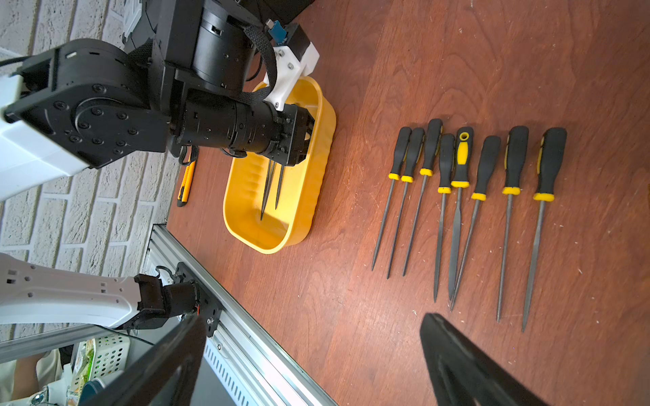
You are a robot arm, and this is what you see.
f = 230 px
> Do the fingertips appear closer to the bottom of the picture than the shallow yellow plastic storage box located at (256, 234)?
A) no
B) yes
B
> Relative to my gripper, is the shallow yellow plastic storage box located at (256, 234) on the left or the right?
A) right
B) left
B
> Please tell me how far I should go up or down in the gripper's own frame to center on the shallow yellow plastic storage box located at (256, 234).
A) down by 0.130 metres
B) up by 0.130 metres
A
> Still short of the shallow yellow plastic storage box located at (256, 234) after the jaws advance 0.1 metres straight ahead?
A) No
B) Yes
B
